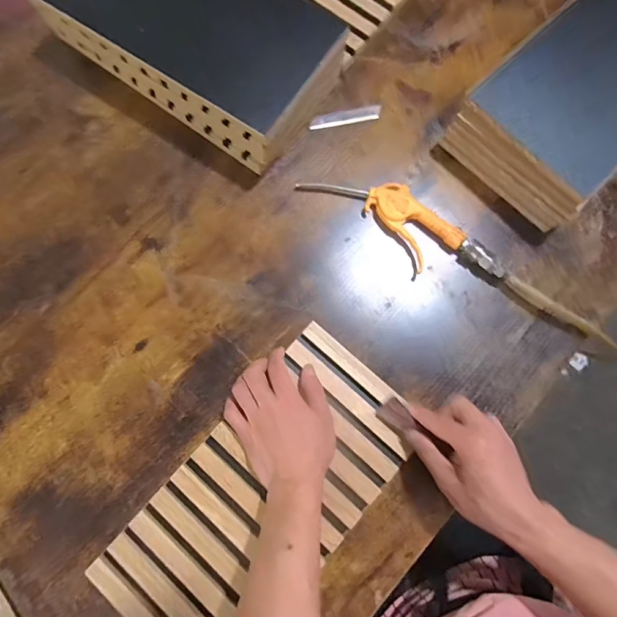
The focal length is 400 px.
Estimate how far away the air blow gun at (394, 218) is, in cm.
51.1
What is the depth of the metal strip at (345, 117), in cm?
55.0
